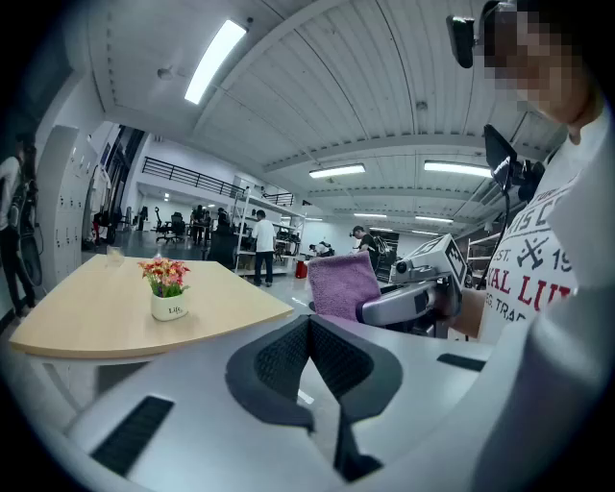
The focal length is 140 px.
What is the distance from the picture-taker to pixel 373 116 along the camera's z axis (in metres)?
1.569

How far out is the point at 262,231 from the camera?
3135 mm

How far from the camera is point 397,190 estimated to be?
3.579 m

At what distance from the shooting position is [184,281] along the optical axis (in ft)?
2.303
